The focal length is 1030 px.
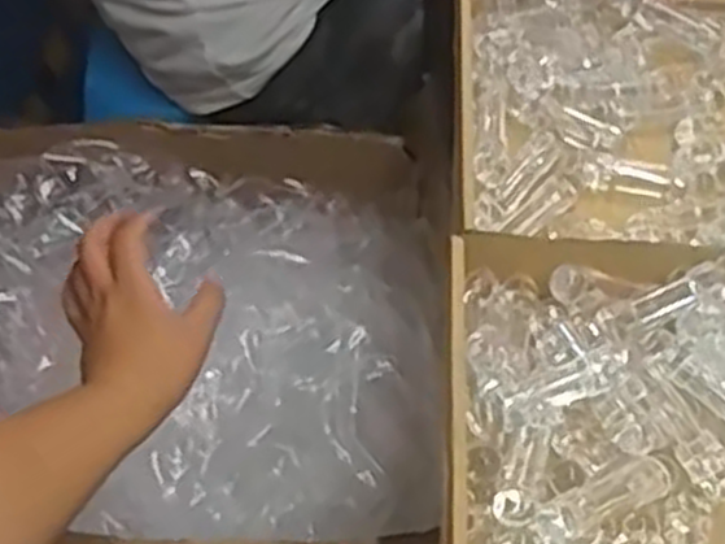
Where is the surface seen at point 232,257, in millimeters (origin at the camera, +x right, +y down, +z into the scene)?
(-103, -11, 821)

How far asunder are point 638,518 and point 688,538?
0.027 metres

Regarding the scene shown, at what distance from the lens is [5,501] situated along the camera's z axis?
456mm

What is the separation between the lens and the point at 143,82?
1093 millimetres

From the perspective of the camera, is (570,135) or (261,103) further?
(261,103)

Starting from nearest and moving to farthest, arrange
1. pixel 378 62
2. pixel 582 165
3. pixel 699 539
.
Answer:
pixel 699 539 < pixel 582 165 < pixel 378 62

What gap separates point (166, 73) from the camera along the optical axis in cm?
101.6

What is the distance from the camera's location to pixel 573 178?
0.664 meters

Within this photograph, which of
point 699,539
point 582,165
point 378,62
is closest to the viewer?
point 699,539

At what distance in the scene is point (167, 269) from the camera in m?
0.861

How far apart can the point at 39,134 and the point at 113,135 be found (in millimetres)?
58

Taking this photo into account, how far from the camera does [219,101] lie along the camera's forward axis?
0.986 meters

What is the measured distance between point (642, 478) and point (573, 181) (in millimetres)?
214

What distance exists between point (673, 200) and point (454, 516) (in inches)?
10.82

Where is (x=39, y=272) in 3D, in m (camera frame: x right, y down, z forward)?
(-0.261, 0.001, 0.841)

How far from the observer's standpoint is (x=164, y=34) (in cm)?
95.5

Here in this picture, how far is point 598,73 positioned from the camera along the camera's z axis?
703mm

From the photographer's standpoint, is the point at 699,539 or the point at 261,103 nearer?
the point at 699,539

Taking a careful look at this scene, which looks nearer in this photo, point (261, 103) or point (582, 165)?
point (582, 165)

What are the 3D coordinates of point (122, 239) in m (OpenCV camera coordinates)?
(-0.149, -0.020, 0.644)

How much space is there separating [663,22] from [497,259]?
0.256 meters

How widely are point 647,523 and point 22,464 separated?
0.313 m

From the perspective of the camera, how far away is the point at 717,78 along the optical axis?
714mm
